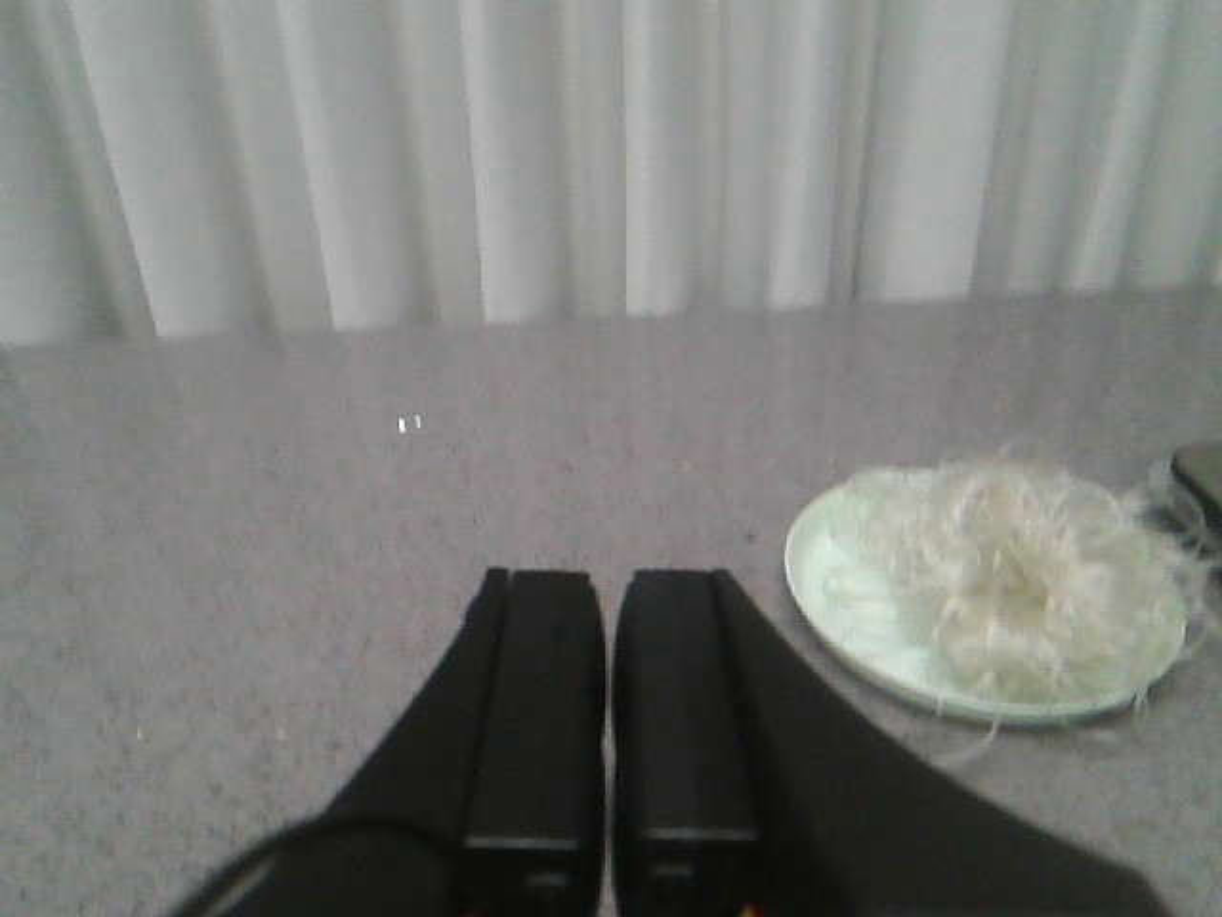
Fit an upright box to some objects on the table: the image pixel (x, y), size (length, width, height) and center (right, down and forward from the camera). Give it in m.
1. light green plate: [846, 602], [0.181, 0.085, 0.023], [0.140, 0.079, 0.460] m

